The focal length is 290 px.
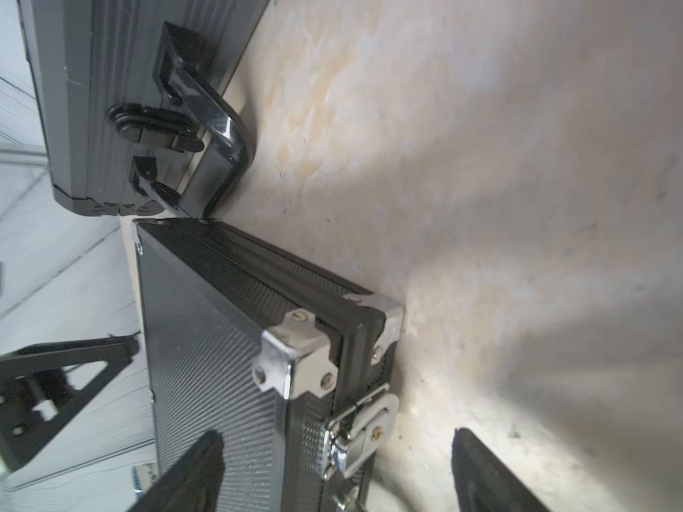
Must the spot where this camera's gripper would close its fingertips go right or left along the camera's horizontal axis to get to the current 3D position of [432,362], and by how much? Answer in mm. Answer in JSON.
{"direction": "right", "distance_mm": 37}

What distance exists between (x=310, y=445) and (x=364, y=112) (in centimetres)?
12.7

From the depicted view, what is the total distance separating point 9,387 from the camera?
0.172m

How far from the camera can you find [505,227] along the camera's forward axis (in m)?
0.093

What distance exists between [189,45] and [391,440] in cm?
22.0

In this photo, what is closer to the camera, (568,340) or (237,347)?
(568,340)

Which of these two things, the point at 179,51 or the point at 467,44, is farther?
the point at 179,51

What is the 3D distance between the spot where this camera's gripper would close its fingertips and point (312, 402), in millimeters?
13

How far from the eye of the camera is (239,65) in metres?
0.195

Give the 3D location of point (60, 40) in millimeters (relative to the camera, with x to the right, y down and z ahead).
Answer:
(-137, -98, 143)

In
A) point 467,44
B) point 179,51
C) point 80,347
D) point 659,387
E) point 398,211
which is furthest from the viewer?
point 80,347

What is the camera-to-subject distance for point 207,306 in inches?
5.02

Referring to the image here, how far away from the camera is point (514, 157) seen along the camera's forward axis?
0.292ft

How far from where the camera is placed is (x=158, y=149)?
23.5cm

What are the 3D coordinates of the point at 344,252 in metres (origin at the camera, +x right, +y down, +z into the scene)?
(0.002, -0.001, 0.147)

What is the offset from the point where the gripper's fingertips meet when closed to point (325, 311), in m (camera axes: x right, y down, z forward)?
(-0.007, -0.034, 0.016)

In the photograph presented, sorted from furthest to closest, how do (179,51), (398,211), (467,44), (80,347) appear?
(80,347) → (179,51) → (398,211) → (467,44)

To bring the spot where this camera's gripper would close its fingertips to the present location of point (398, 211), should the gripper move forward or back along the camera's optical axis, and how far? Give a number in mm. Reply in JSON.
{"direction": "forward", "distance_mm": 27}

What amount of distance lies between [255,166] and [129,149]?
0.113 m

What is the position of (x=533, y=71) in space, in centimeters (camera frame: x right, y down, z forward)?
(5.4, -4.9, 8.3)

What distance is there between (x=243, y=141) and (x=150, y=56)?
0.060 metres

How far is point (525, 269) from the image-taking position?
0.295 feet

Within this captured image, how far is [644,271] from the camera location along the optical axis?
0.234ft

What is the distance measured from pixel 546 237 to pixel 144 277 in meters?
0.233

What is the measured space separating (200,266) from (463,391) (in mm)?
128

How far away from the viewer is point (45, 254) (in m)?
0.581

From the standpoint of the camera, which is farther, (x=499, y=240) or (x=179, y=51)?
(x=179, y=51)
